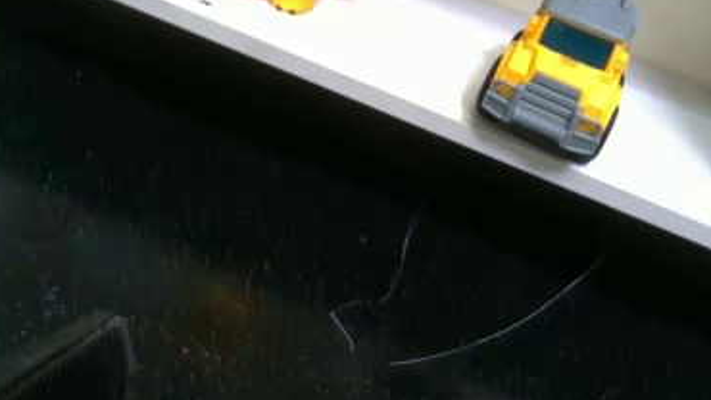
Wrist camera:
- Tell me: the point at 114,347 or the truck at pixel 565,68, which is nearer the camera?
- the point at 114,347
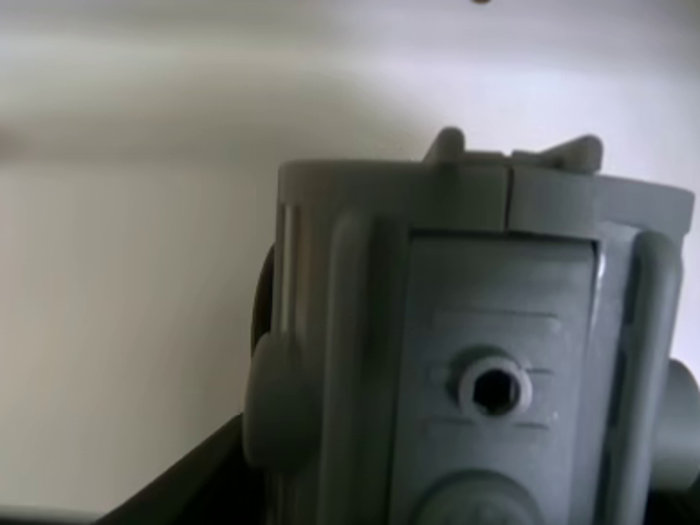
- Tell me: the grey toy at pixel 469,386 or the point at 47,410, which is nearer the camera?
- the grey toy at pixel 469,386
